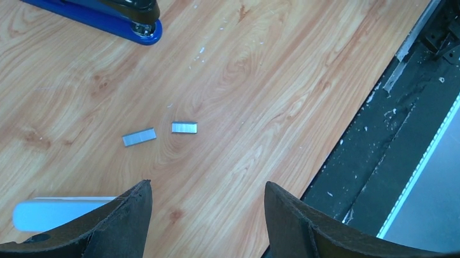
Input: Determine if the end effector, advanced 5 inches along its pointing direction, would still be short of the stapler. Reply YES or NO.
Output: YES
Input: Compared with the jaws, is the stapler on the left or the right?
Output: I'm going with left.
